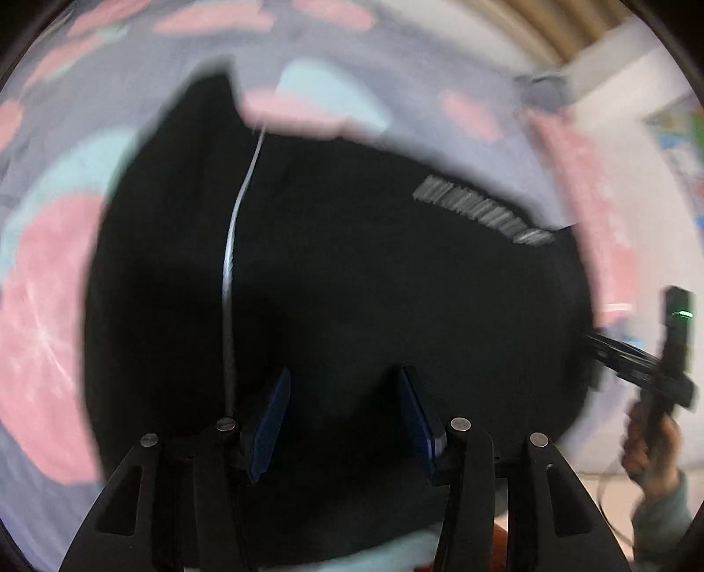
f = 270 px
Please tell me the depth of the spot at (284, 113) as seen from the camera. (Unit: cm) Around 28.2 centimetres
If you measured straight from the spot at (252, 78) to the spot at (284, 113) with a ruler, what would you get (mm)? Around 89 millimetres
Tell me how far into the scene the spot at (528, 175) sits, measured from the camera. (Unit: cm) Around 50.7 centimetres
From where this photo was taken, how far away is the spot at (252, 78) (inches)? Around 10.7 inches
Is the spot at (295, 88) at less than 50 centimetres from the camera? Yes
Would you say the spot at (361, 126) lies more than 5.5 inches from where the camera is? Yes
